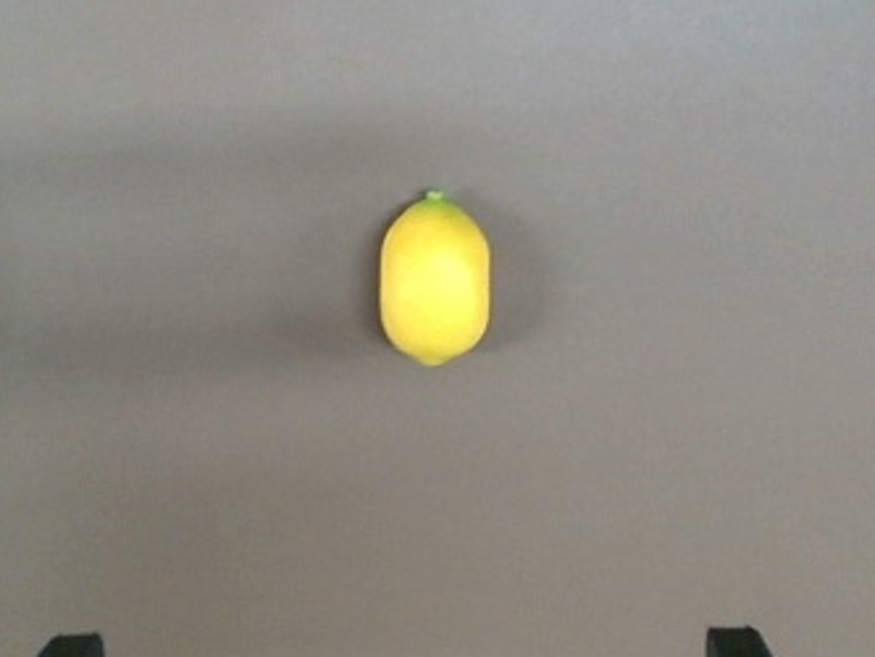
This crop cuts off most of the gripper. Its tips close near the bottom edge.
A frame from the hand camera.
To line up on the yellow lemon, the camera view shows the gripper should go up.
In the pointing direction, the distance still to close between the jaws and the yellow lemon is 14.1 inches.
